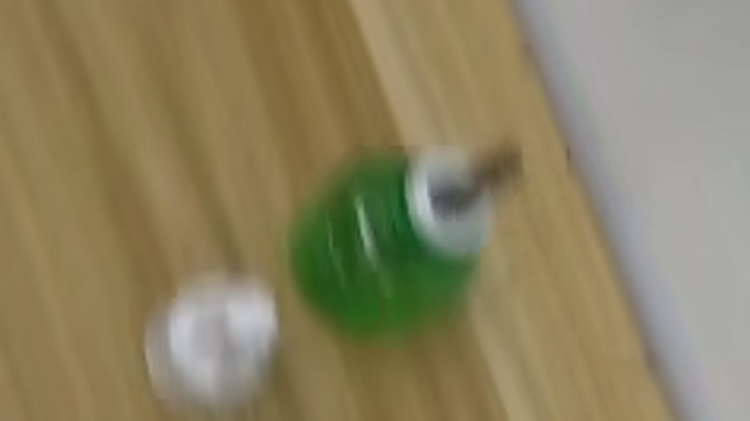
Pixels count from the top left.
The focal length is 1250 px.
Prompt: If a laser pointer held at the small white cap near [210, 343] put its dot on the capless green bottle near [387, 248], in which direction across the image was it shining, right or left?
Response: right

Prompt: To push the small white cap near [210, 343] toward the capless green bottle near [387, 248], should I put my hand on the left or right side of the small white cap near [210, 343], as seen from the camera?
Response: left

